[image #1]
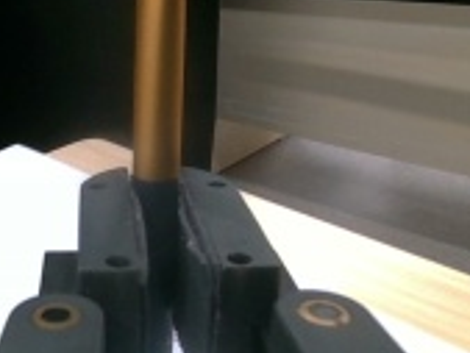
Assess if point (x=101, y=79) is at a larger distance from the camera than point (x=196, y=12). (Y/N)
Y

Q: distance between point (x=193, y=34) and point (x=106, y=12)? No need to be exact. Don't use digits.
twenty-five centimetres

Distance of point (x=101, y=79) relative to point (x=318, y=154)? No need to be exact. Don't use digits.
ninety-one centimetres

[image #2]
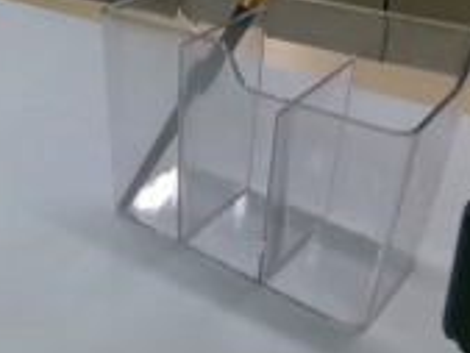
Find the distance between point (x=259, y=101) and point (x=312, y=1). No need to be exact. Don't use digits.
six centimetres

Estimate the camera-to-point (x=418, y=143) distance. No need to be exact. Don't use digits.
twenty centimetres

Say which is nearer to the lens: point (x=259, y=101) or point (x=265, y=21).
point (x=259, y=101)

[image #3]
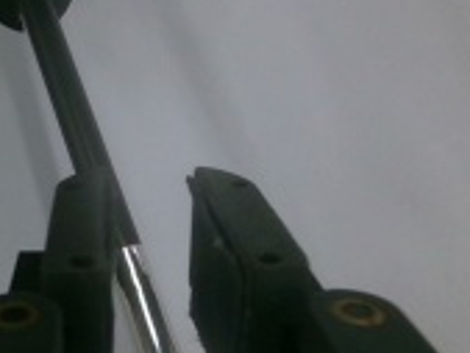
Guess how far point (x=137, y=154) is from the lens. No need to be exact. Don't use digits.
eighteen centimetres

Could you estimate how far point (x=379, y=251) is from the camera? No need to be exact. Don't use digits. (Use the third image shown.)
nineteen centimetres

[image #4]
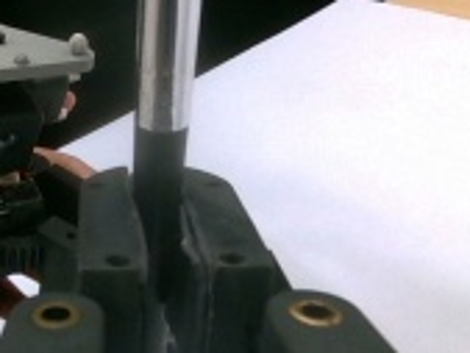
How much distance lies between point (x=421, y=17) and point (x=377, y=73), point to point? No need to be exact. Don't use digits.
eight centimetres

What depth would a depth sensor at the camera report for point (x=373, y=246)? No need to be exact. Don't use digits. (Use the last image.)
thirty-three centimetres

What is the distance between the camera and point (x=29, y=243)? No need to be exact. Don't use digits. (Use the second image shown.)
twenty-seven centimetres

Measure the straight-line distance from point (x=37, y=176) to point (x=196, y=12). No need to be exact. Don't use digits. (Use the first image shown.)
eighty-four centimetres

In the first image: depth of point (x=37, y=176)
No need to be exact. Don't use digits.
fifty-six centimetres

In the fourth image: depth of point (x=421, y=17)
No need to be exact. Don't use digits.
fifty-two centimetres

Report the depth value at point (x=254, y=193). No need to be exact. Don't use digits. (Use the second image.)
twenty-three centimetres

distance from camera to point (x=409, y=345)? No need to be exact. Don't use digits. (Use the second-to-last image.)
seven centimetres

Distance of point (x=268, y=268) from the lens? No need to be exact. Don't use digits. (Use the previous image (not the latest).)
seven centimetres

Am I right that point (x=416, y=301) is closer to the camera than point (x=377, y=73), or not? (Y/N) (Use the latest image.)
Y

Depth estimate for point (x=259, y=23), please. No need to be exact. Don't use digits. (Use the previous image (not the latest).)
twenty centimetres

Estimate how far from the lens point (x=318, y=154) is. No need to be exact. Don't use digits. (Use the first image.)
two hundred eighteen centimetres

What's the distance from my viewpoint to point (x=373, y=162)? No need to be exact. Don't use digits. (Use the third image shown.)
nineteen centimetres

